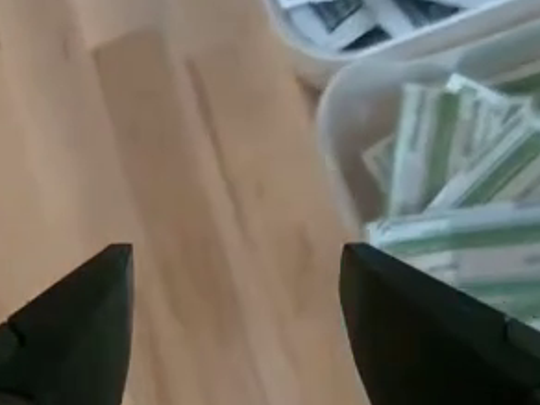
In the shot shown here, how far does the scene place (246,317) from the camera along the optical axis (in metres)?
0.273

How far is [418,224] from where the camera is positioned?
24.5cm

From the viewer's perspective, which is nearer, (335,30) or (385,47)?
(385,47)

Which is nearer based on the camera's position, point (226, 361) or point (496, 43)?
point (496, 43)

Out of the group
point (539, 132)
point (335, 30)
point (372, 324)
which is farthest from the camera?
point (335, 30)

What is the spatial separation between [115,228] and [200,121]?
0.065m

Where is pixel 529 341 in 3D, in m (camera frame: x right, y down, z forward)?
(0.029, 0.016, 0.074)

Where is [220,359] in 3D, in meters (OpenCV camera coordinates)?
(-0.023, 0.070, 0.272)

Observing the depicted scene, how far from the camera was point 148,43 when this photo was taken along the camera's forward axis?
0.933ft

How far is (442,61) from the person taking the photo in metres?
0.221

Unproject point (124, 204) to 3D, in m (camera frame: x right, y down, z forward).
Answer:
(-0.070, 0.001, 0.279)

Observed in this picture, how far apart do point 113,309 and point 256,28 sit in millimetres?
222

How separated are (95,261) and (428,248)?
174 millimetres

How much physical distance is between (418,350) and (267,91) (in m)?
0.212

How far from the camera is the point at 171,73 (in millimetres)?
283

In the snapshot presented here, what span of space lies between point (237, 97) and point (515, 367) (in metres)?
0.227

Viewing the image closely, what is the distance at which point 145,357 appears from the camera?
0.897 ft

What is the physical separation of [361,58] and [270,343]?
0.136 m

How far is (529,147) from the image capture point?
0.746ft

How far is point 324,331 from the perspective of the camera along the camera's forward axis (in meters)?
0.271

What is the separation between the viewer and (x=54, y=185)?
281 millimetres

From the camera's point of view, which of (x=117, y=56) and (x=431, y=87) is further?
(x=117, y=56)

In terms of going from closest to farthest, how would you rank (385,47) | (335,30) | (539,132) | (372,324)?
(372,324) → (385,47) → (539,132) → (335,30)
